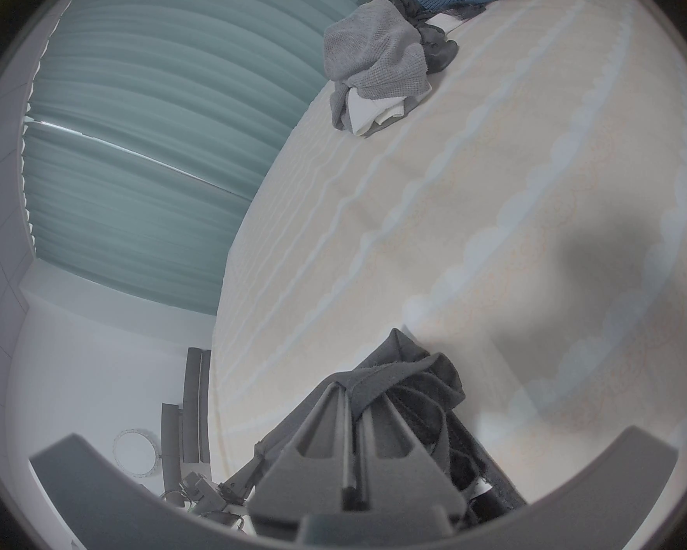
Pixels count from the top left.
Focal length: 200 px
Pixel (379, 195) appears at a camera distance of 18.6 cm.
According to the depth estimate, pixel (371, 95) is 18.3 cm from the camera.
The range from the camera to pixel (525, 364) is 6.9 cm.
